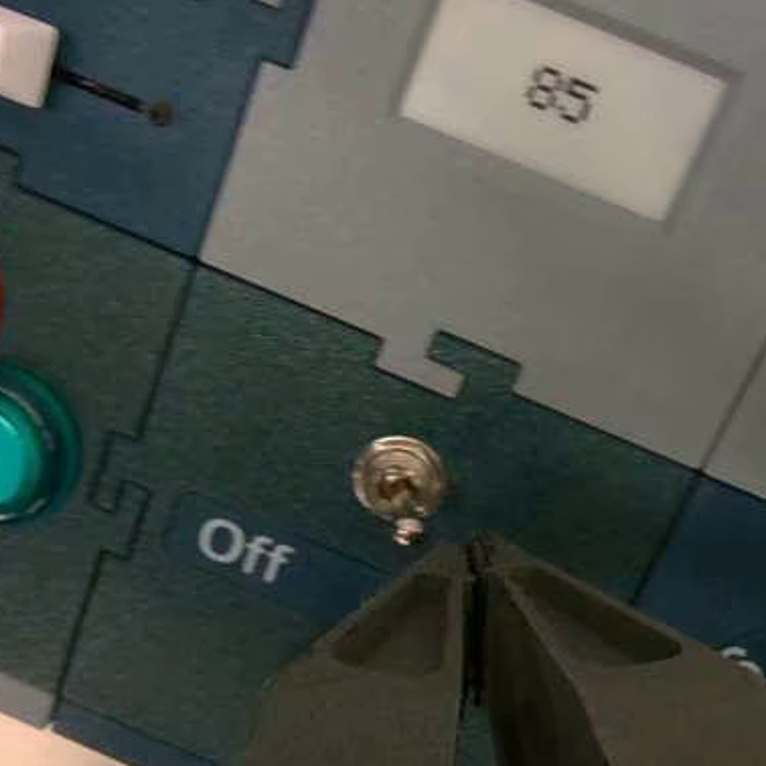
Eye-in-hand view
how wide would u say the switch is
2 cm
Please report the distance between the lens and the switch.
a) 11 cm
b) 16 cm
b
